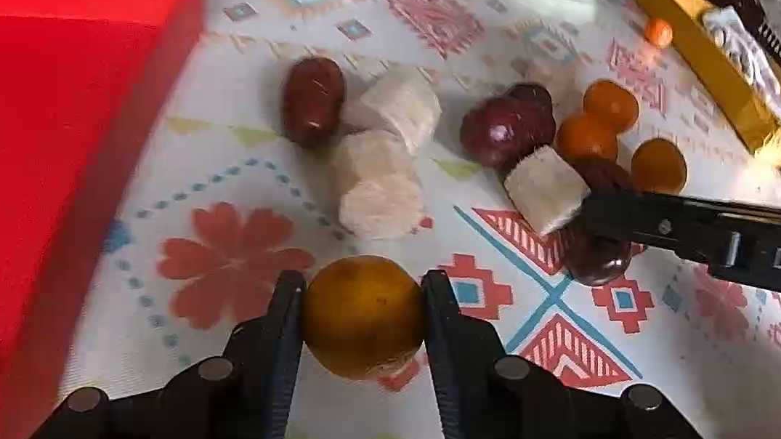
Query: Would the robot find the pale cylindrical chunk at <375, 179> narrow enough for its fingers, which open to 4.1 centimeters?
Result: Yes
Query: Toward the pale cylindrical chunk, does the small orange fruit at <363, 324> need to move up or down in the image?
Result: up
